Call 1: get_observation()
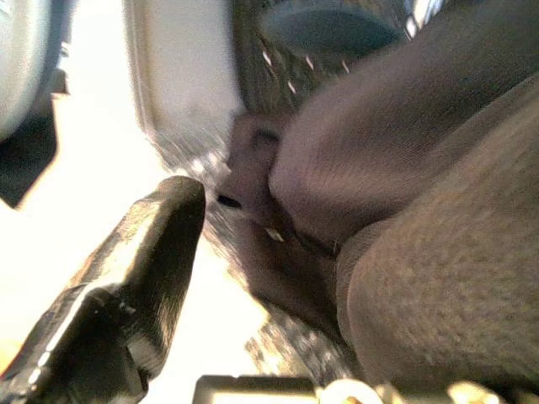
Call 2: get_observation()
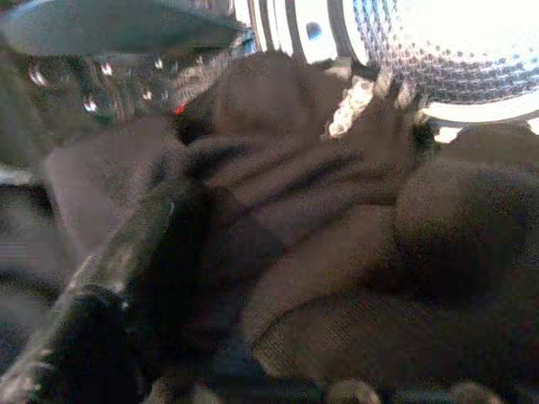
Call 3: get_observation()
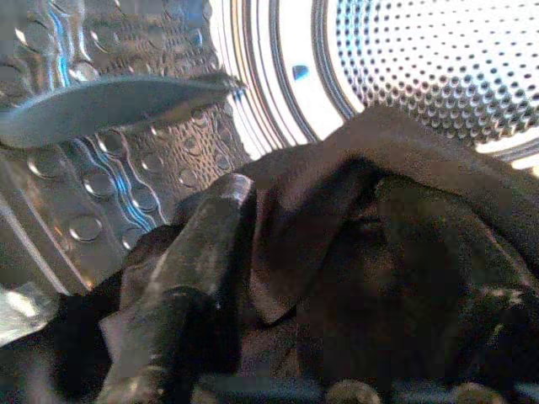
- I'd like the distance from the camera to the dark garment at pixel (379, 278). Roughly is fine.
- Roughly 91 millimetres.
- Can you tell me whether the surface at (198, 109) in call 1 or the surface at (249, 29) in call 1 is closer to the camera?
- The surface at (198, 109) in call 1.
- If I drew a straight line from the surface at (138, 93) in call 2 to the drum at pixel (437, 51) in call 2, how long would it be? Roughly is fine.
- Roughly 384 millimetres.
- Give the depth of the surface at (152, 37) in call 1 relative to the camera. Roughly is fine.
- Roughly 208 millimetres.
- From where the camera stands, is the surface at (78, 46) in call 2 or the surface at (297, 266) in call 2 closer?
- The surface at (297, 266) in call 2.
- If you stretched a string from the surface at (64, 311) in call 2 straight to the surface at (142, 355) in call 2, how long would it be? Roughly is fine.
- Roughly 17 millimetres.
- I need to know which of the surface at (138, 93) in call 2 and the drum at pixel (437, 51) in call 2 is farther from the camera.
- The drum at pixel (437, 51) in call 2.
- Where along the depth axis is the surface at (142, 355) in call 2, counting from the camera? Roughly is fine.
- Roughly 63 millimetres.
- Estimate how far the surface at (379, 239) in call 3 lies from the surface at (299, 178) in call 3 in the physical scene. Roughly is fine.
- Roughly 28 millimetres.
